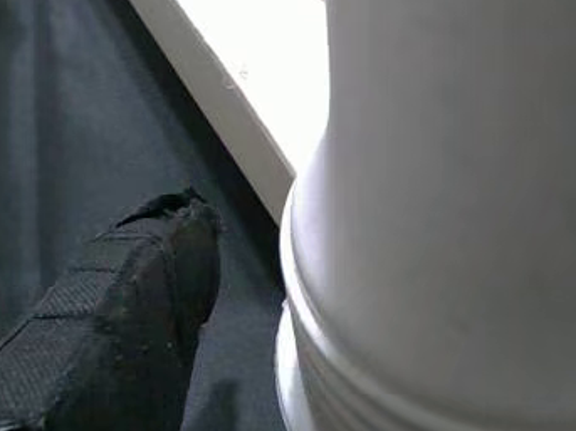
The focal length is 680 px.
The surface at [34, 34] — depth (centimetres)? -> ~21.0 cm
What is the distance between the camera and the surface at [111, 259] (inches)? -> ~3.2 in
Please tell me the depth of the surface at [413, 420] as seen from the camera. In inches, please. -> ~2.4 in
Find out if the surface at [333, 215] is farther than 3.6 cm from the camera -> Yes
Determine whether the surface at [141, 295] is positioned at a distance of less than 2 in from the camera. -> No
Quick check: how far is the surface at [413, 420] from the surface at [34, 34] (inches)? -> ~7.4 in
